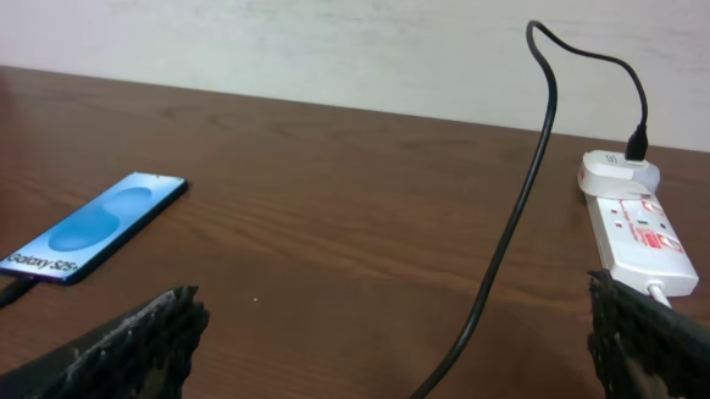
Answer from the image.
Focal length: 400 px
To center the gripper on the phone, go left or right?
Answer: Left
Would the gripper still be short of the phone after advancing 35 centimeters in the direction it points?
Answer: No
